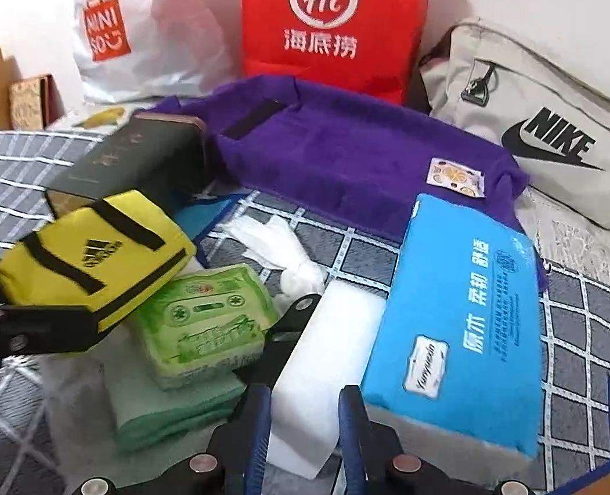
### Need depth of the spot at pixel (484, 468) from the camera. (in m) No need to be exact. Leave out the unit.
0.12

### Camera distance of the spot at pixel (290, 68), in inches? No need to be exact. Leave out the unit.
18

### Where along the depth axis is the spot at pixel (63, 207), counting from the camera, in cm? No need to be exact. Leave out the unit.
22

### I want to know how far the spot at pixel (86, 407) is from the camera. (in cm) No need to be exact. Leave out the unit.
15

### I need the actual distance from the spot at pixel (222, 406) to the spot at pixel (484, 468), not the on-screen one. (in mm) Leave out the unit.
130

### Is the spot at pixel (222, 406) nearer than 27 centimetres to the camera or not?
Yes.

